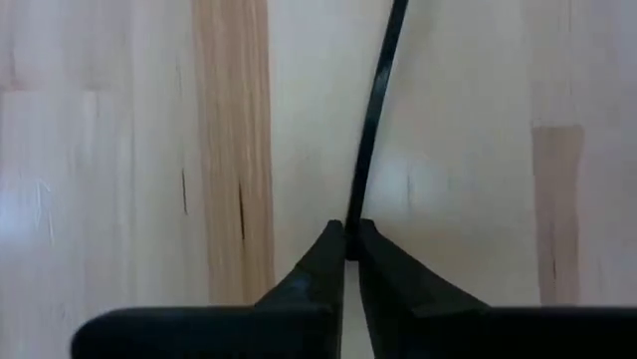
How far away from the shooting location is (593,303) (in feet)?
0.382

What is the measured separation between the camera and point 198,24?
0.365 feet

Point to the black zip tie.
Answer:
[373,120]

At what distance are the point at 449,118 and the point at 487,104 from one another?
1.5 centimetres

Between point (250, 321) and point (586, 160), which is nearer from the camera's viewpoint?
point (250, 321)

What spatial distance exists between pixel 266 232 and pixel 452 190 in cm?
6.7

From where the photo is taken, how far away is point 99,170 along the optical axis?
11.0 cm

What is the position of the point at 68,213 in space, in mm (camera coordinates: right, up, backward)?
(-87, -11, -109)

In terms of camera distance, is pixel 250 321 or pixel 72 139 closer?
pixel 250 321

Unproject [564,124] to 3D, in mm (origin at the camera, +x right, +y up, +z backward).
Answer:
(89, 21, -116)

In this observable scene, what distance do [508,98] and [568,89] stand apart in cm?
2.3

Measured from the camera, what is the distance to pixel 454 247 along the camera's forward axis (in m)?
0.115

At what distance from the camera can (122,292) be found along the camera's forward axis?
0.361ft

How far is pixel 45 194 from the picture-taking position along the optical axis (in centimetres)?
10.9

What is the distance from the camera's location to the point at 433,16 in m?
0.115

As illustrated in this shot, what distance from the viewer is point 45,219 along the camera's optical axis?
0.109 metres

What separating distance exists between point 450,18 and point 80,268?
0.157 m

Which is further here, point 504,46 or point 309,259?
point 504,46
